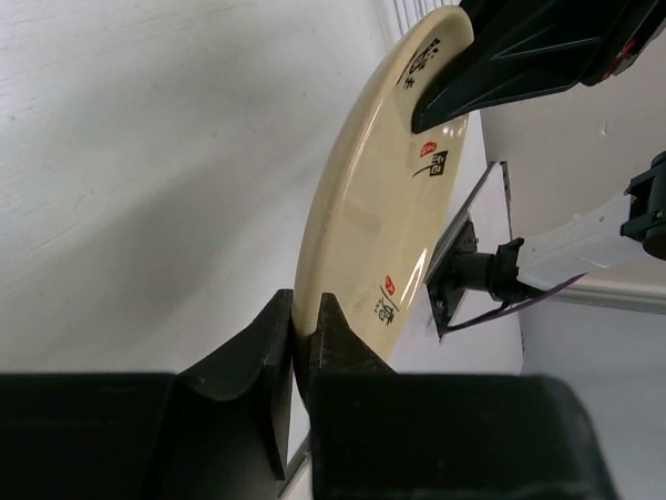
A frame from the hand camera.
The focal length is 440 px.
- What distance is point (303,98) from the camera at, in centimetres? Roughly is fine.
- 41 centimetres.
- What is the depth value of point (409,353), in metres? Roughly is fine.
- 0.61 metres.
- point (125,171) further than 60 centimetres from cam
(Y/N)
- N.
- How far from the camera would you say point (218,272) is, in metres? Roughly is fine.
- 0.34 metres.
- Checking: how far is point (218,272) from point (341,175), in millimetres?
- 247 millimetres.
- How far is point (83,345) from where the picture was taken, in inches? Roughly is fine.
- 10 inches.
